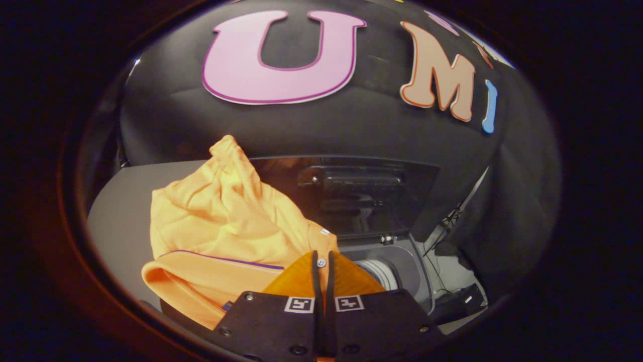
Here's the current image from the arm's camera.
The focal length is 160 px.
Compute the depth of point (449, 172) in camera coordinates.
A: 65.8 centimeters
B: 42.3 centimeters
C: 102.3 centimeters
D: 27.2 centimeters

B: 42.3 centimeters

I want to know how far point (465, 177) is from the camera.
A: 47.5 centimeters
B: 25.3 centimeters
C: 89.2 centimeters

A: 47.5 centimeters

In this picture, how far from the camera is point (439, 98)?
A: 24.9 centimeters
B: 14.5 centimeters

A: 24.9 centimeters

